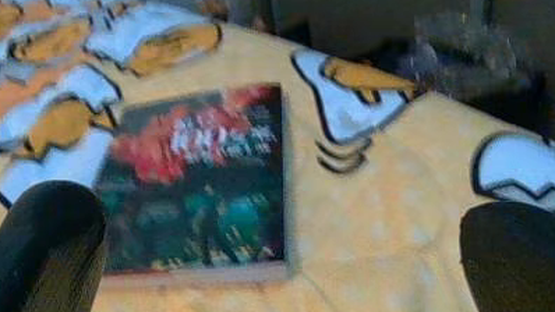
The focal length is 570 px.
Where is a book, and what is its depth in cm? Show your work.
Location: (195, 180)
Endpoints: (96, 184), (284, 173)
Size in the image = sqrt((284 - 96)**2 + (184 - 173)**2) = 188 px
Actual size ~ 13.6 cm
Depth = focal length * actual size / size in the image = 570 * 13.6 / 188 = 41.2 cm
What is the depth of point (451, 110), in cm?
43.5
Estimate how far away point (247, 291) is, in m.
0.318
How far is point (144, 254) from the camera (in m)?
0.345
